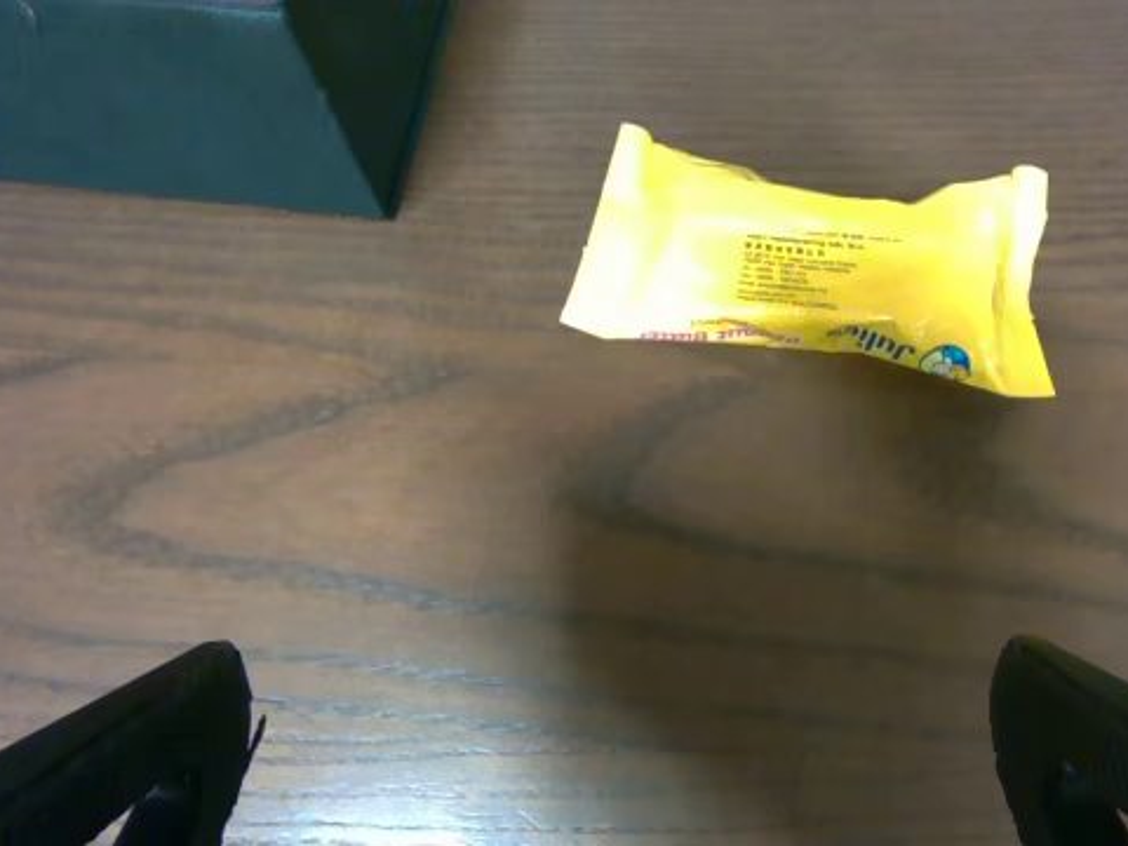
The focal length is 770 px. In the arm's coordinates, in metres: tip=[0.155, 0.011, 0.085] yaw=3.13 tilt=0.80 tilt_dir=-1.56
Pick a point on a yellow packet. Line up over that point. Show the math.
Yellow packet: pixel (734, 259)
Going straight down, the gripper lands at: (619, 706)
Error right in the image ~ 0.031 m
Error up in the image ~ 0.111 m
Image right, in the arm's axes = (cos(yaw), sin(yaw)) = (cos(3.13), sin(3.13)) = (-1.000, 0.012)
Image up, in the arm's axes = (-sin(yaw), cos(yaw)) = (-0.012, -1.000)
Move = error right * image right + error up * image up = 0.031 * (-1.000, 0.012) + 0.111 * (-0.012, -1.000) = (-0.032, -0.111) m
Goal = tip + move = (0.155, 0.011) + (-0.032, -0.111) = (0.123, -0.100) m
Length of the move = sqrt((-0.032)**2 + (-0.111)**2) = 0.116 m
Already lined up (within 0.02 m)? 0.116 >= 0.02, so no
